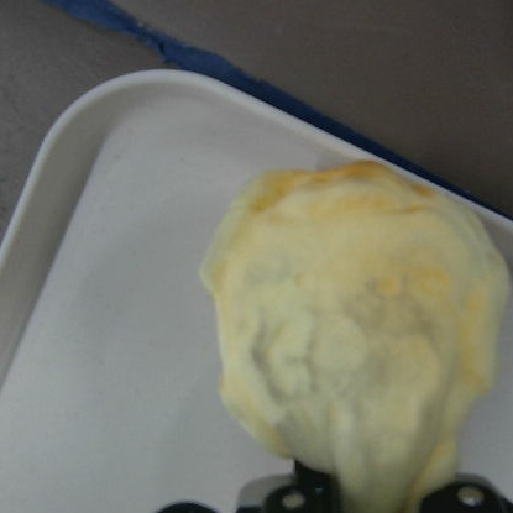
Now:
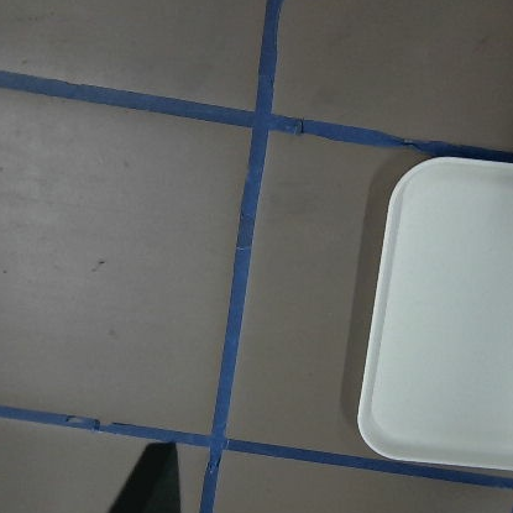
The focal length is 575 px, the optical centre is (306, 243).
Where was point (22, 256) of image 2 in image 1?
out of view
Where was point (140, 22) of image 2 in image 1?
out of view
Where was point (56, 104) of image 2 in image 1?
out of view
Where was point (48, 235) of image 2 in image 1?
out of view
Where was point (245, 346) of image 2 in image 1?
out of view
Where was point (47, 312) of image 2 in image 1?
out of view
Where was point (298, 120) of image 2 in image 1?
out of view
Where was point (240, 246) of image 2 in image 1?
out of view
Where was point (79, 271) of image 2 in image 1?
out of view
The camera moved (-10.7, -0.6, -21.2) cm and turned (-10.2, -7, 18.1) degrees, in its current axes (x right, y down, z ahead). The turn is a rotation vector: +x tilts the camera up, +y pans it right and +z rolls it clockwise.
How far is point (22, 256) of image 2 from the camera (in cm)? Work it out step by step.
Match in image 1: out of view, so can't triangulate
Estimated depth ≈ 38.4 cm
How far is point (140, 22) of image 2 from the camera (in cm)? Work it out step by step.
Match in image 1: out of view, so can't triangulate
Estimated depth ≈ 34.0 cm
